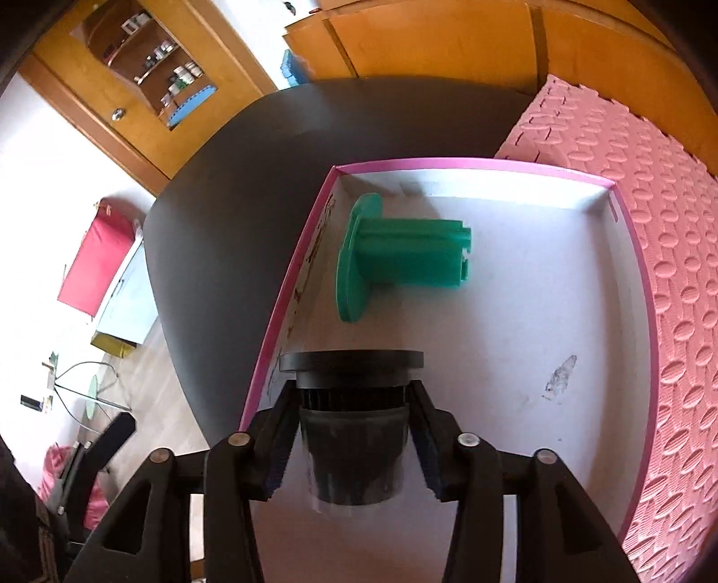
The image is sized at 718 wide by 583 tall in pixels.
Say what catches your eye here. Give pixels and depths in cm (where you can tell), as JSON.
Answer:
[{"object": "green flanged spool", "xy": [404, 260], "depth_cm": 12.1}, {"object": "black table", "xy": [234, 224], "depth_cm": 30.8}, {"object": "clear sleeve", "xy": [354, 452]}, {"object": "pink foam mat", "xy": [651, 224]}]

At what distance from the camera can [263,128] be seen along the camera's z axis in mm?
441

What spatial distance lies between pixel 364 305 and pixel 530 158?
171mm

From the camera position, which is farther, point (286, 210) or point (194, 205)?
point (194, 205)

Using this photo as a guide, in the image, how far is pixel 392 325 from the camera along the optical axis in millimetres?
143

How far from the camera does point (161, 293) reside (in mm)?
341

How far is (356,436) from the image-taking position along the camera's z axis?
0.085m

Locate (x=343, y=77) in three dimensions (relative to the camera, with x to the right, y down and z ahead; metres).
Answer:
(-0.021, -0.511, 0.437)

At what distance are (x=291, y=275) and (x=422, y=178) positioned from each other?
9.7cm

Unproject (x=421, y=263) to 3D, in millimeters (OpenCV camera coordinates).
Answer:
(31, -22, 121)

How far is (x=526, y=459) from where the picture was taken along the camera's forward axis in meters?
0.066

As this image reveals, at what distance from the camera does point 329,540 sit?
11.0 cm

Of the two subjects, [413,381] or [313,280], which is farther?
[313,280]

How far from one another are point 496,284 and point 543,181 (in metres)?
0.071

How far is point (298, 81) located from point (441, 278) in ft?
2.652

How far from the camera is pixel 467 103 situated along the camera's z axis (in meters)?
0.247

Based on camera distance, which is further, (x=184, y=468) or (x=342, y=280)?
(x=342, y=280)

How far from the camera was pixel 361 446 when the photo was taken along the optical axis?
85 millimetres
